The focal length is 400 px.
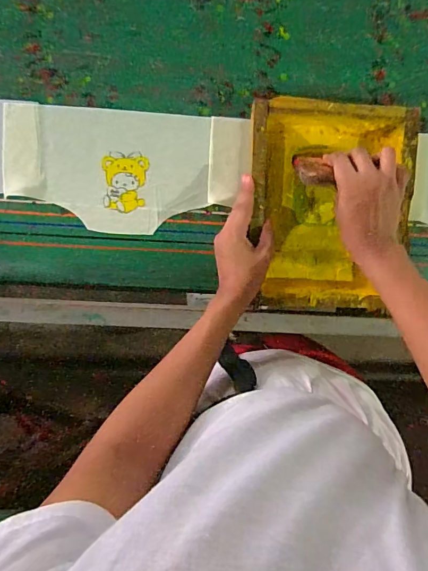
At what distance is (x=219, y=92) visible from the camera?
60.2 centimetres

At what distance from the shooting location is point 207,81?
0.60 meters

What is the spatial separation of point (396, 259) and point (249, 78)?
343mm

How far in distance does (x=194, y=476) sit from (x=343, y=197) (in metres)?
0.38

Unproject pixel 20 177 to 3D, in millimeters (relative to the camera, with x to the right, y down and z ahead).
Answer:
(-292, -163, 596)

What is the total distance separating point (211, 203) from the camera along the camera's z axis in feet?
2.02

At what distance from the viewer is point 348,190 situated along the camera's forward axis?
0.51 m

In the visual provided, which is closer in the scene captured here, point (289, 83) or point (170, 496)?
point (170, 496)

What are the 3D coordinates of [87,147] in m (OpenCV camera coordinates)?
(-0.188, -0.206, 0.591)

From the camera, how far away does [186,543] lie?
23.3 cm

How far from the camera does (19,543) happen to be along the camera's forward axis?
0.28m

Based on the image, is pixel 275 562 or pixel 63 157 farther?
pixel 63 157

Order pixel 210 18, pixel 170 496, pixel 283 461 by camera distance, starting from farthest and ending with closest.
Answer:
pixel 210 18
pixel 283 461
pixel 170 496

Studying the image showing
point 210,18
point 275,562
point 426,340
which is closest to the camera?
point 275,562

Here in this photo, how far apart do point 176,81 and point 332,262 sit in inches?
14.61

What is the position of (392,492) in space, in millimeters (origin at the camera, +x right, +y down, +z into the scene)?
(146, 170, 322)

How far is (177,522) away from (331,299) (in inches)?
16.71

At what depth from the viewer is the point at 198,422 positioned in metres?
0.46

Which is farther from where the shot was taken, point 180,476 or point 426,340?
point 426,340

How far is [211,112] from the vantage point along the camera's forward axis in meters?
0.61

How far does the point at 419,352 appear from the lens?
452 mm

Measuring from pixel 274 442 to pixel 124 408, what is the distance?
0.18m

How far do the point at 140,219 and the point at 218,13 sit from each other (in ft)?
1.06
